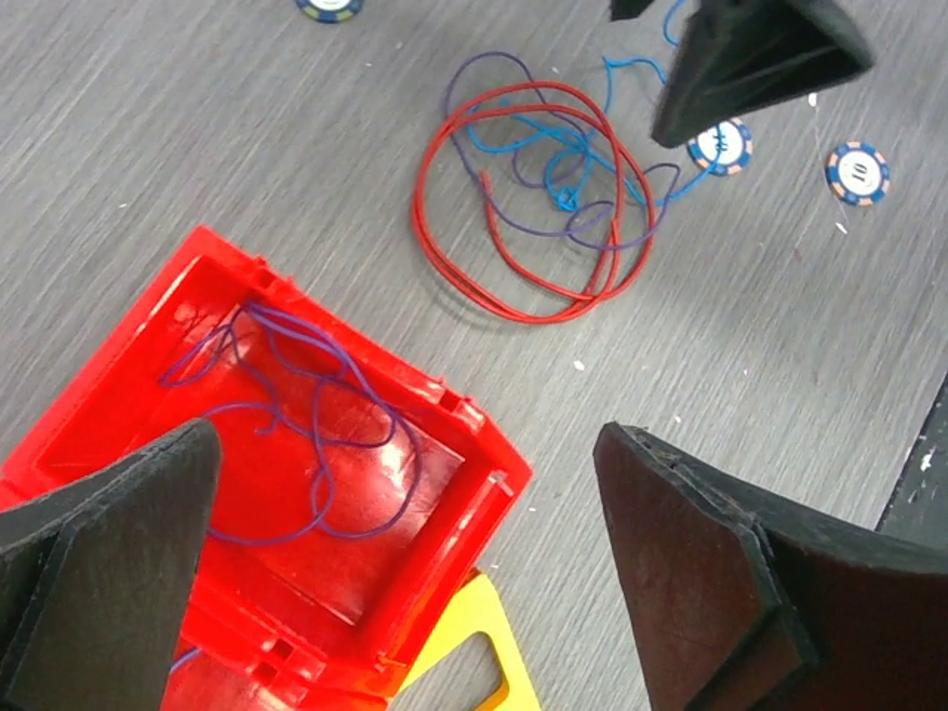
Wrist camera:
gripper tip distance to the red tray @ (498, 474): 14 centimetres
